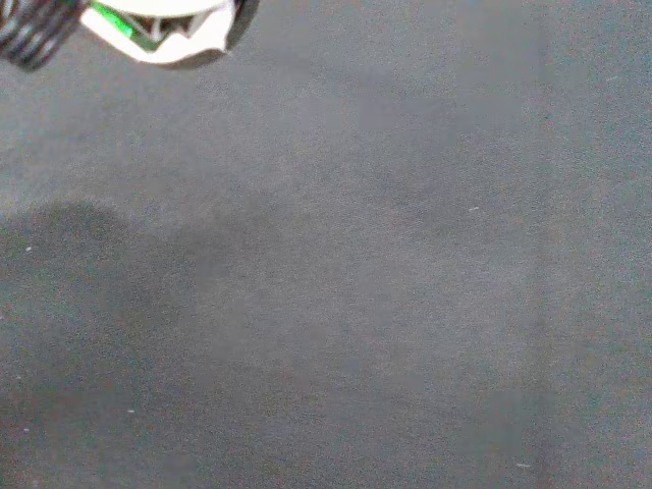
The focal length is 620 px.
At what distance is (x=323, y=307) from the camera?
0.690 ft

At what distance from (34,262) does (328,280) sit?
0.095m

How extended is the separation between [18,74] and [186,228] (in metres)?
0.092

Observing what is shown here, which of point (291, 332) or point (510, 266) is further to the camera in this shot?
point (510, 266)

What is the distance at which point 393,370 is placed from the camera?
20.3cm

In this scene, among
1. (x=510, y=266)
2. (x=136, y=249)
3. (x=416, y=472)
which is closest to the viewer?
(x=416, y=472)

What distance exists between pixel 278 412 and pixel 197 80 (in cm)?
13.8

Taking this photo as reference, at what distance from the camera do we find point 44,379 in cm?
18.3

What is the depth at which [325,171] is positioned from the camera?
240mm

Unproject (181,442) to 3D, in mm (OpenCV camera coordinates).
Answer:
(-42, 57, 181)

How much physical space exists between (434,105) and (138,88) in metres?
0.122

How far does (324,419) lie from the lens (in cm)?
19.1

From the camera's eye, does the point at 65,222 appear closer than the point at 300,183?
Yes

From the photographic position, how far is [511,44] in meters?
0.298

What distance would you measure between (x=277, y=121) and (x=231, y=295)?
7.9 cm

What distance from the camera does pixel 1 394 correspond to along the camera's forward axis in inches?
7.03

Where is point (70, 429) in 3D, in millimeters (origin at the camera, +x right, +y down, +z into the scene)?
(-73, 52, 177)

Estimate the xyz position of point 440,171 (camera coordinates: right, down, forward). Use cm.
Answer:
(4.5, -3.0, 25.0)

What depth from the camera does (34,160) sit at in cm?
21.9

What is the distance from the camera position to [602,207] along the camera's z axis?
0.255 meters

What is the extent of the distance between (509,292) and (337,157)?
0.083 metres

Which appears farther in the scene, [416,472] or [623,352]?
[623,352]

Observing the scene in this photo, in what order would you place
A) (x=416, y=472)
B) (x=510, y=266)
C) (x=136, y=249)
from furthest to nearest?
(x=510, y=266), (x=136, y=249), (x=416, y=472)
